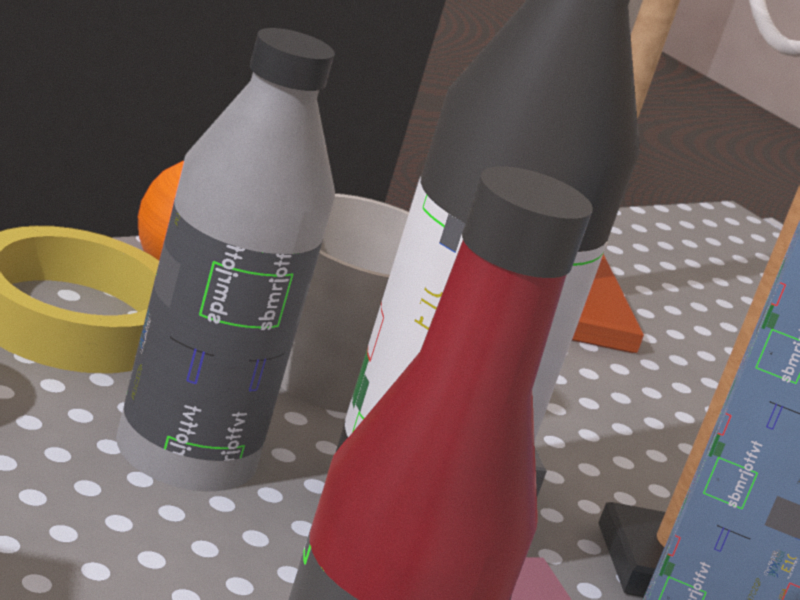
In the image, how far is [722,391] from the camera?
71.4cm

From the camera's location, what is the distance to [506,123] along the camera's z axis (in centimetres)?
62.2

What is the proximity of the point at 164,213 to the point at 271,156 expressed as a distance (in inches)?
7.72

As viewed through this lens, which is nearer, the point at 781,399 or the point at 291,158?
the point at 781,399

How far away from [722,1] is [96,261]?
3462 millimetres

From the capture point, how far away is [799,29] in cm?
395.1

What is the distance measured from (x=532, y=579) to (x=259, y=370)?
13.7 centimetres

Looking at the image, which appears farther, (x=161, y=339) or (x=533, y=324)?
(x=161, y=339)

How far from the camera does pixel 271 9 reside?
1.352 meters

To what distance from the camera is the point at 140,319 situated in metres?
0.775

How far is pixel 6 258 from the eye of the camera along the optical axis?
0.808m

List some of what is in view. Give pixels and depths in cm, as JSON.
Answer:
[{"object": "bottle", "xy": [455, 419], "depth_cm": 45.3}]

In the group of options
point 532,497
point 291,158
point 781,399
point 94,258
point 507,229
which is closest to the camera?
point 507,229

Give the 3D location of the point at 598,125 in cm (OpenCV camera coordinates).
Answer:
(7.1, -6.3, 62.4)

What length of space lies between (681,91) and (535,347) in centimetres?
360.2

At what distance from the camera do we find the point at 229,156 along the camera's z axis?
65.6cm

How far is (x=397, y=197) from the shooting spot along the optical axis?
2875mm

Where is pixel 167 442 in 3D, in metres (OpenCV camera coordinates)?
(-0.094, 0.057, 0.699)
